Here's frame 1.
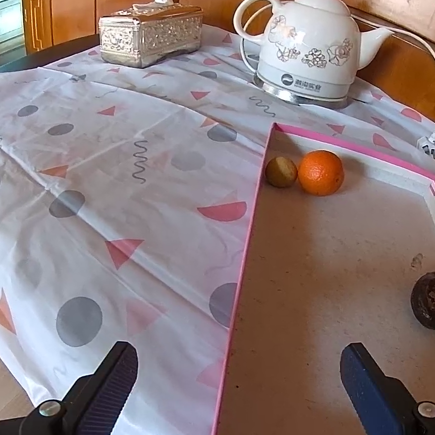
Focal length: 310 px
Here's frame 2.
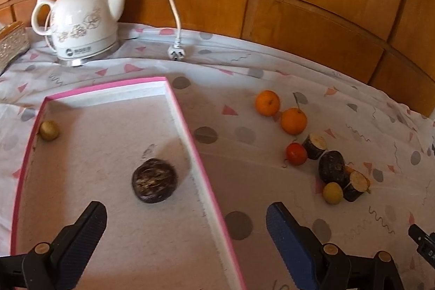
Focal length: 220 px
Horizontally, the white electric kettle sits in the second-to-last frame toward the right.
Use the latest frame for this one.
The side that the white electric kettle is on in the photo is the left.
